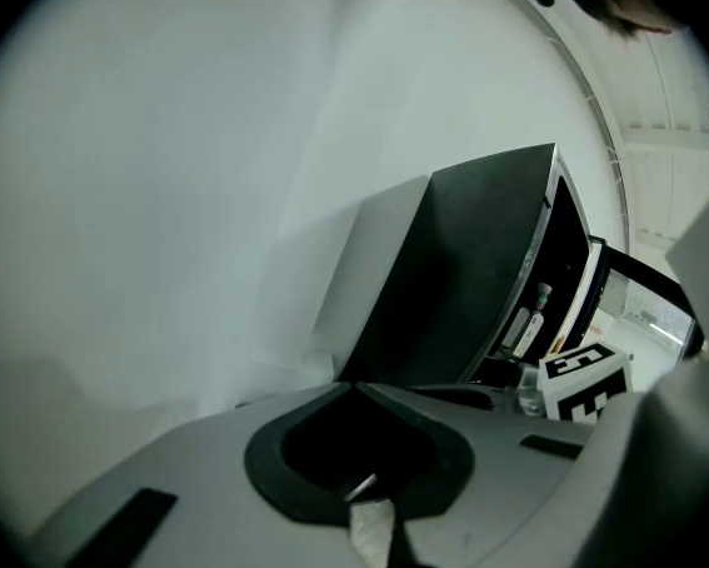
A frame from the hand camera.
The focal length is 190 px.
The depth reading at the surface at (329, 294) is 0.55 m.
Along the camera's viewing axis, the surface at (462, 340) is 0.28 m out.
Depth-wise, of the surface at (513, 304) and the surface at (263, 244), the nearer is the surface at (513, 304).
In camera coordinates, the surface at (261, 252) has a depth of 0.37 m.
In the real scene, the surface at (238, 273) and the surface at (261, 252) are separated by 0.07 m, point to point.
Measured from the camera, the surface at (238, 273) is 0.36 m away.
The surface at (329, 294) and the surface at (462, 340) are 0.37 m apart.
